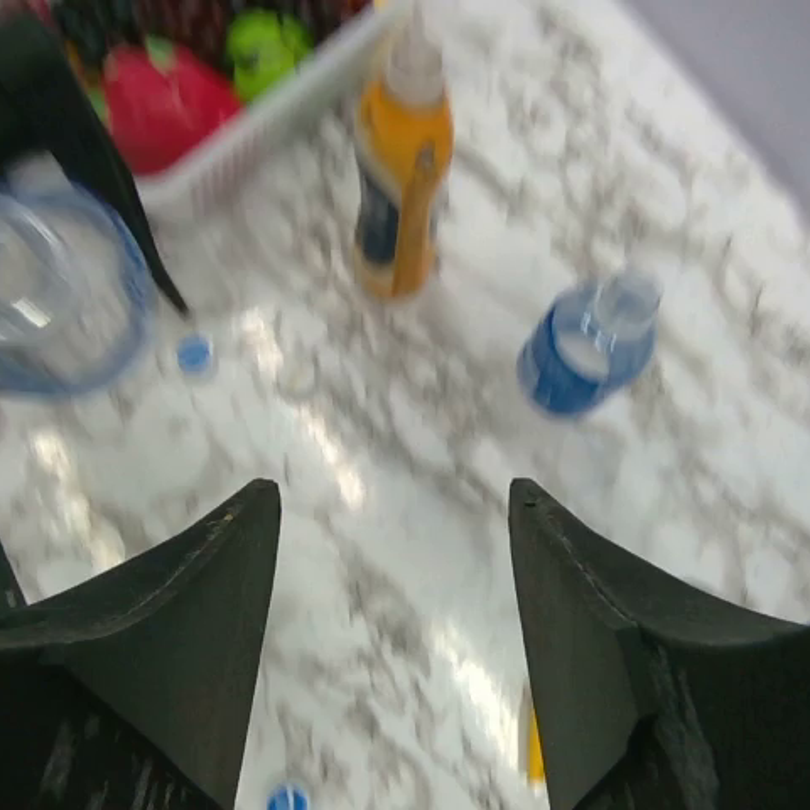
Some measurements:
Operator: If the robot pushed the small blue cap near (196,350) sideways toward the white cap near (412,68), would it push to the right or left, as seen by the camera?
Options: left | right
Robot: right
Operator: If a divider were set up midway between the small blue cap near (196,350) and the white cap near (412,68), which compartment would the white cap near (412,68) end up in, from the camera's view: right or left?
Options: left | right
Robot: right
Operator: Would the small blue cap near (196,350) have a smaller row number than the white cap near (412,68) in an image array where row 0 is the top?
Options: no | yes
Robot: no
